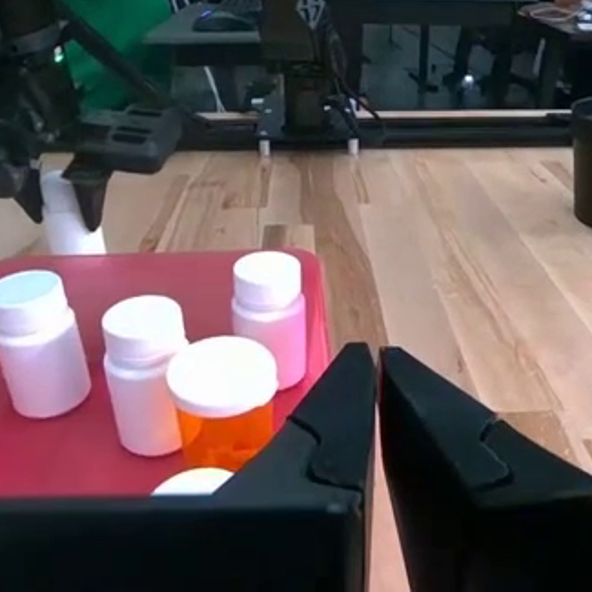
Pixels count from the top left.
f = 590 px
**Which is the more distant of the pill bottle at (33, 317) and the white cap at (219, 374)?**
The pill bottle.

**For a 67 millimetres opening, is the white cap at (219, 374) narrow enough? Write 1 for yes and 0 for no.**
1

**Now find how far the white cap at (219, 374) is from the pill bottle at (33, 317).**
Roughly 111 millimetres.

